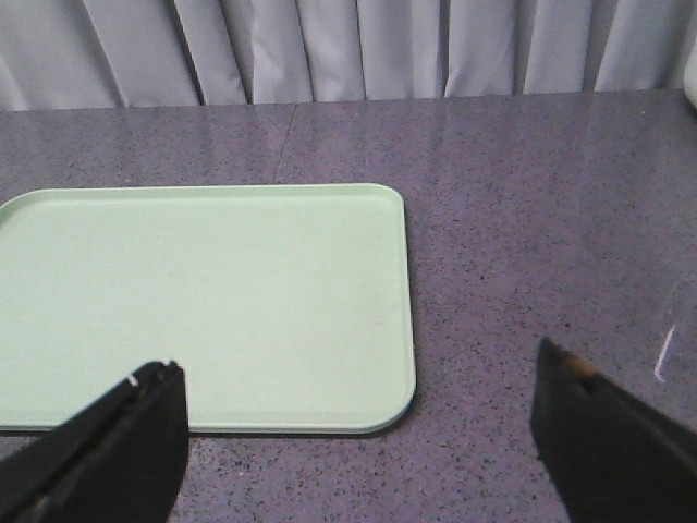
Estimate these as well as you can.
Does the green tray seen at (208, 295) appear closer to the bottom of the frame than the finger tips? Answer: no
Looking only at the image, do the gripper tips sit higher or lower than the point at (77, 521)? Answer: higher
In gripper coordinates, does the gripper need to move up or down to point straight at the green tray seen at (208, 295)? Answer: down
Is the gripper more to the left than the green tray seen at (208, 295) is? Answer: no
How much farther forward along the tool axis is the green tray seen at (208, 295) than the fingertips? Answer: around 26.6 cm
